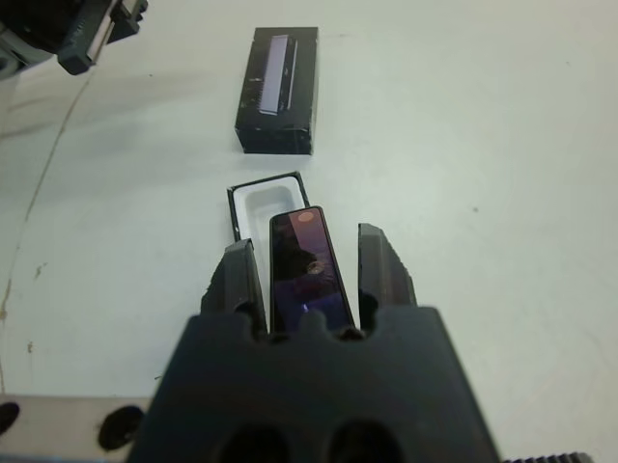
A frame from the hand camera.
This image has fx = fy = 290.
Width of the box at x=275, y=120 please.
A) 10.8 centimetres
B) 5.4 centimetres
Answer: B
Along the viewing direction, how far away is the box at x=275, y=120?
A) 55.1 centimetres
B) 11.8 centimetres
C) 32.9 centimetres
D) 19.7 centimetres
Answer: D
